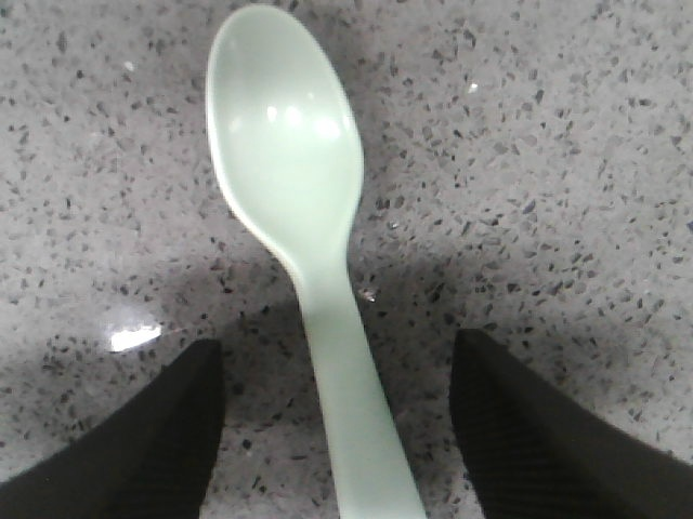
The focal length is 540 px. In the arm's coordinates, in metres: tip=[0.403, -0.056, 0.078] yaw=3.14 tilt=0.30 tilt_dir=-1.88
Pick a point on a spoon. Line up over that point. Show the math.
Spoon: pixel (285, 143)
Spot straight below the gripper: (333, 370)
Offset right in the image ~ -0.011 m
Offset up in the image ~ 0.052 m
Image right, in the arm's axes = (cos(yaw), sin(yaw)) = (cos(3.14), sin(3.14)) = (-1.000, 0.002)
Image up, in the arm's axes = (-sin(yaw), cos(yaw)) = (-0.002, -1.000)
Move = offset right * image right + offset up * image up = -0.011 * (-1.000, 0.002) + 0.052 * (-0.002, -1.000) = (0.011, -0.052) m
Target = tip + move = (0.403, -0.056) + (0.011, -0.052) = (0.414, -0.108) m
Distance to move = sqrt(0.011**2 + (-0.052)**2) = 0.053 m
Already lined up (within 0.02 m)? 0.053 >= 0.02, so no
